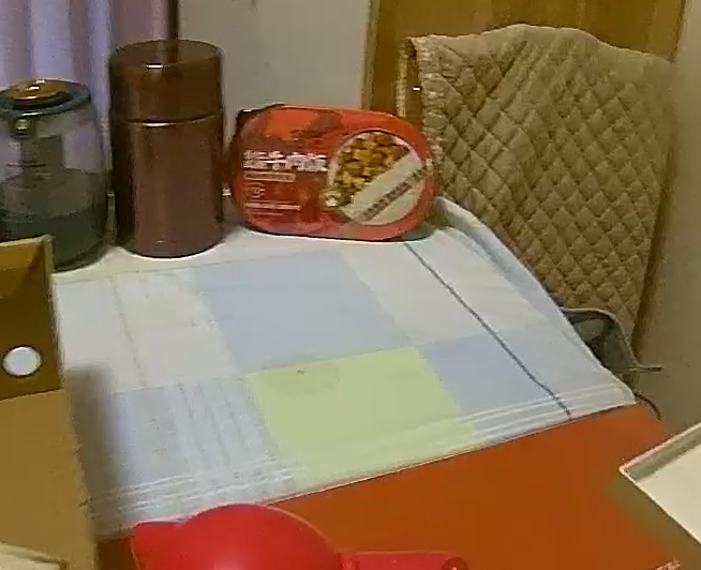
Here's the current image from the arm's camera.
* **camera-to-point column 690, row 485 distance:** 21.5 centimeters
* **distance point column 355, row 211 to point column 403, row 198:** 5.0 centimeters
* **point column 355, row 211 camera depth:** 81.1 centimeters
* **d(point column 632, row 275, point column 532, row 360):** 53.3 centimeters
* **point column 690, row 485 → point column 400, row 316 length:** 49.4 centimeters
